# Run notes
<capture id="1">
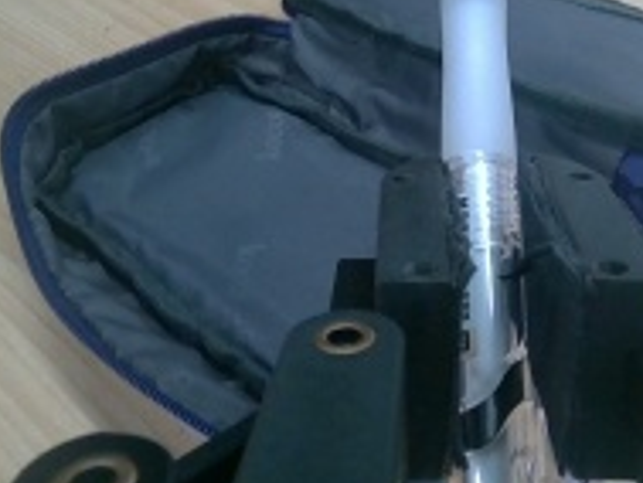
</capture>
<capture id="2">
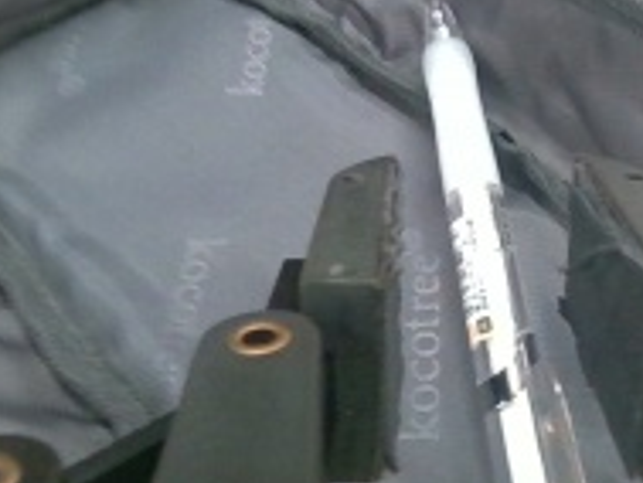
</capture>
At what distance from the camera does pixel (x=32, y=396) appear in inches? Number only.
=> 5.6
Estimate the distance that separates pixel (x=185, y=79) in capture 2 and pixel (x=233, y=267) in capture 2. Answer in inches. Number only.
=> 2.2
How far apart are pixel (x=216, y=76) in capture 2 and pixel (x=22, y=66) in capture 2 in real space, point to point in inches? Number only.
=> 1.9
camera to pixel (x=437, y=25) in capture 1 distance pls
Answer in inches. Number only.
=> 10.5
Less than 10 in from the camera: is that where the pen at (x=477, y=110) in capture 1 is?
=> yes
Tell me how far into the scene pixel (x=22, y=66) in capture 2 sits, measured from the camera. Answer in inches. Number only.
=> 7.7
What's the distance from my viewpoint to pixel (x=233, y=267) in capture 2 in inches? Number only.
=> 6.4
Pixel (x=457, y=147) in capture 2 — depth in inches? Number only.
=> 5.9
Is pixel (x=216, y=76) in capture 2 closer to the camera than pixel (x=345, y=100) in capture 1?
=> yes
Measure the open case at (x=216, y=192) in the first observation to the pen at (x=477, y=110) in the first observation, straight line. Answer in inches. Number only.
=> 7.0
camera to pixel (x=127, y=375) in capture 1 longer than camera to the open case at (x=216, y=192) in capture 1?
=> no
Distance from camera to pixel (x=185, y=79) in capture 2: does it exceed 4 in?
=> yes
